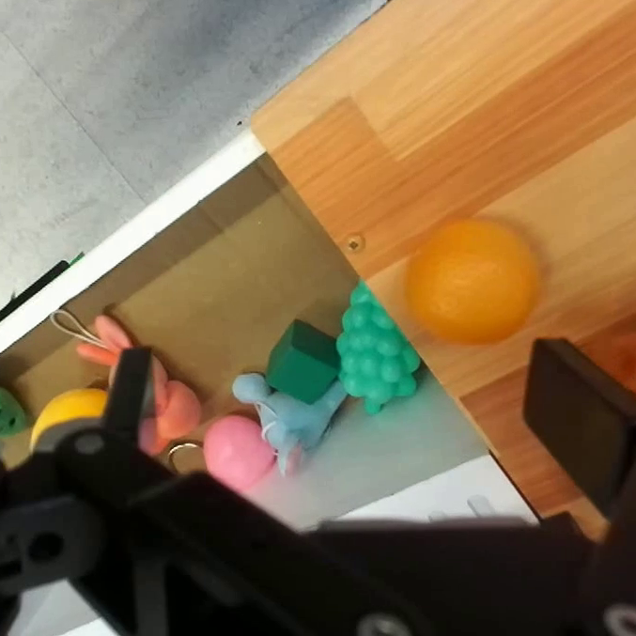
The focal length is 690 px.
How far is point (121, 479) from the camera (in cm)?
10.2
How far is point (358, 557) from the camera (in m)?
0.086
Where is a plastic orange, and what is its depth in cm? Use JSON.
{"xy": [472, 268], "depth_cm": 21.5}
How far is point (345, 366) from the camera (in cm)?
34.7
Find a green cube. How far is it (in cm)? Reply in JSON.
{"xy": [304, 360], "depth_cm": 35.3}
